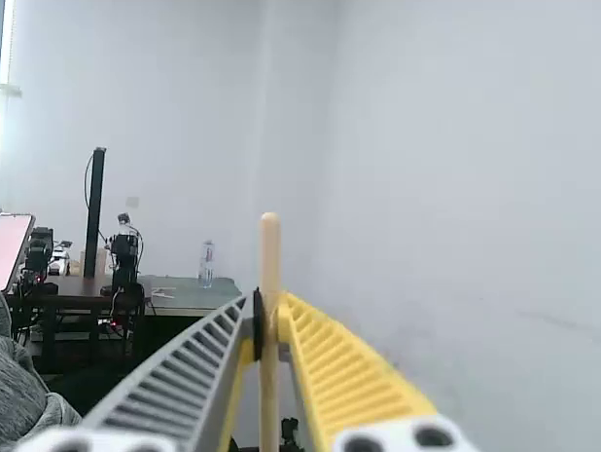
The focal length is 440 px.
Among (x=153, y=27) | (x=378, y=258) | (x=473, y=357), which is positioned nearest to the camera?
(x=473, y=357)

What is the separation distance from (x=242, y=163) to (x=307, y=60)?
0.47 metres

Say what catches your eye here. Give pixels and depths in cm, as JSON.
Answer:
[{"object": "pale wall", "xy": [452, 140], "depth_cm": 100.0}]

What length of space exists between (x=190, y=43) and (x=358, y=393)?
1804mm

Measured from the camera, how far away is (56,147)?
1638mm

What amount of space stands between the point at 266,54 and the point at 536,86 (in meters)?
1.12

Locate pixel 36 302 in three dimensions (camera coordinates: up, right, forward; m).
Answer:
(-0.187, -0.648, 1.071)

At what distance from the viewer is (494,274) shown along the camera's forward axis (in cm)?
86.8

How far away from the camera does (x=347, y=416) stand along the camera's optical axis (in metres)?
0.08

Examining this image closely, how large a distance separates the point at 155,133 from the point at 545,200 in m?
1.38

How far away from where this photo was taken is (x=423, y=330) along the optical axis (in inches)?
40.95

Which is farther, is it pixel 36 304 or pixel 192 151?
pixel 192 151

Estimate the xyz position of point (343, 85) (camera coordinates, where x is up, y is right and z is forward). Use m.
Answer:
(0.454, 0.139, 1.432)

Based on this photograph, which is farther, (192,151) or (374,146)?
(192,151)

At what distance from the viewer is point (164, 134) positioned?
1.70m

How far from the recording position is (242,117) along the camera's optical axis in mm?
1756

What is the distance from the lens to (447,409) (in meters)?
0.96

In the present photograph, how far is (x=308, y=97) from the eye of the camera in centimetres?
160.8
